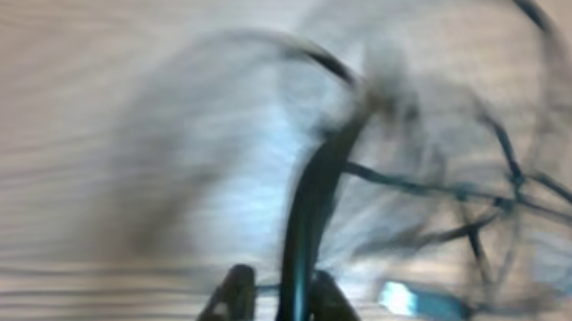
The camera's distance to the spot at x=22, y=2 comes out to 25 centimetres.
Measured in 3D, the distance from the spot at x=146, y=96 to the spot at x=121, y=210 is 6 centimetres.
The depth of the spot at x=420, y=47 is 28 centimetres.
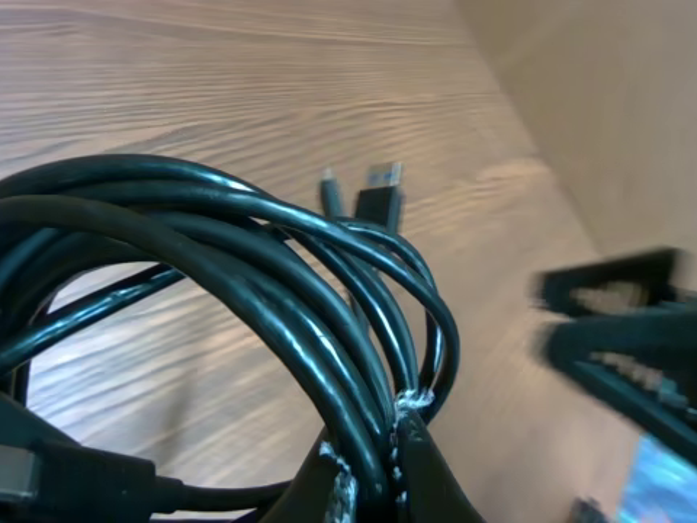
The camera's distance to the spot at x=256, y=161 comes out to 40 centimetres.
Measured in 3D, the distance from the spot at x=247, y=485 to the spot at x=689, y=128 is 73 centimetres.
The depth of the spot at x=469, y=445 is 42 centimetres.
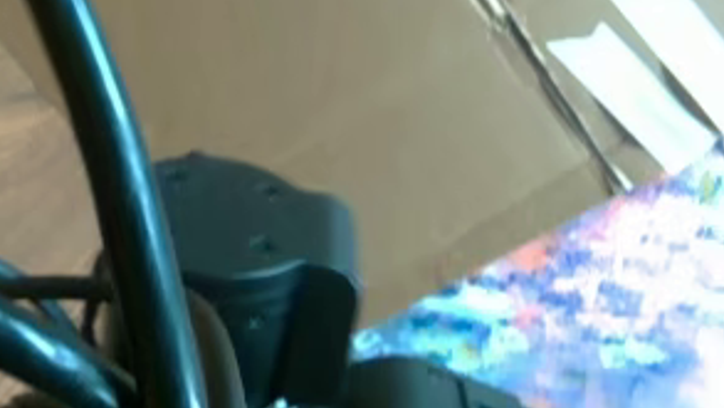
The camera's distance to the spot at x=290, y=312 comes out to 21 centimetres.
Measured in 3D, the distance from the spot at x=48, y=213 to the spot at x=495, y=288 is 48 centimetres.
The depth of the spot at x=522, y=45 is 80 centimetres.
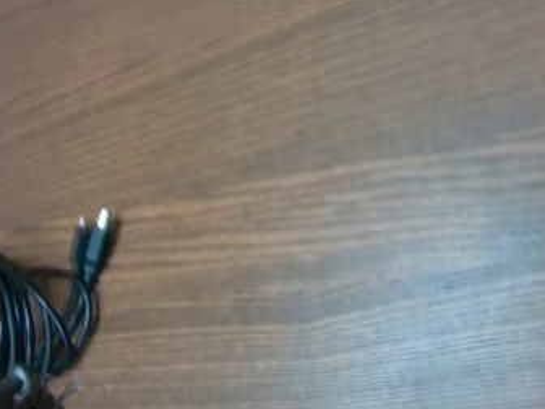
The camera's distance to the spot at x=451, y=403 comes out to 26 centimetres.
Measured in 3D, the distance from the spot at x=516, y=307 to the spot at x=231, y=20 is 28 centimetres.
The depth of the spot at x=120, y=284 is 36 centimetres.
